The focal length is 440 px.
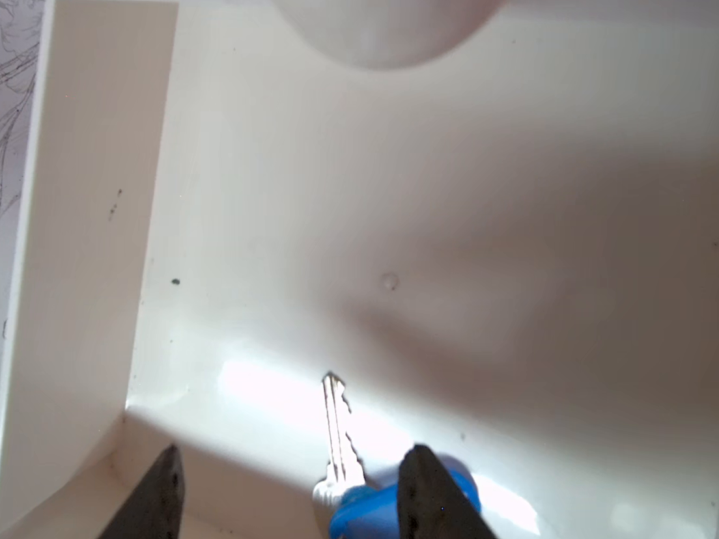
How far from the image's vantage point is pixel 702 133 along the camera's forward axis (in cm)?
12.3

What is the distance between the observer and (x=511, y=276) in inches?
5.30

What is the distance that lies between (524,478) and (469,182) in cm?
8.1

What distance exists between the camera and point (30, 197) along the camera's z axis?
10.0 centimetres

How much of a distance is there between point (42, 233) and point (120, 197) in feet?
0.098

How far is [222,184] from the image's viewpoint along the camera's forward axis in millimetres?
142

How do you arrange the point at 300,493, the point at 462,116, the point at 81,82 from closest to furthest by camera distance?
the point at 81,82 → the point at 462,116 → the point at 300,493

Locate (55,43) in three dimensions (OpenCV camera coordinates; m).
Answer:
(-0.074, -0.051, 0.093)

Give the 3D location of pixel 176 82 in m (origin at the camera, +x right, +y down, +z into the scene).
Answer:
(-0.064, -0.061, 0.140)

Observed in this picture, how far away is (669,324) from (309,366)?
10.0cm

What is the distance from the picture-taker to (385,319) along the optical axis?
0.464 feet

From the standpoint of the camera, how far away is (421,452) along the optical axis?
0.087 metres

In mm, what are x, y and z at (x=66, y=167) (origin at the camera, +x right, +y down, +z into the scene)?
(-81, -26, 109)

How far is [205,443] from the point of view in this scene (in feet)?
0.508

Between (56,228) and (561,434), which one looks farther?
(561,434)

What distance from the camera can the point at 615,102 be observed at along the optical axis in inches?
4.92

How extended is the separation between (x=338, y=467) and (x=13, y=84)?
29.3 centimetres

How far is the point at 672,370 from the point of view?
133mm

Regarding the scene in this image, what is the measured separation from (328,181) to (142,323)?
8.4 centimetres

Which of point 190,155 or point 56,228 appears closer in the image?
point 56,228

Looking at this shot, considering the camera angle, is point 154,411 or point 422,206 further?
point 154,411

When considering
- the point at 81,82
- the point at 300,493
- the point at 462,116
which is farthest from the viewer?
the point at 300,493

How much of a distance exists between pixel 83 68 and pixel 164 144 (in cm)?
4.0
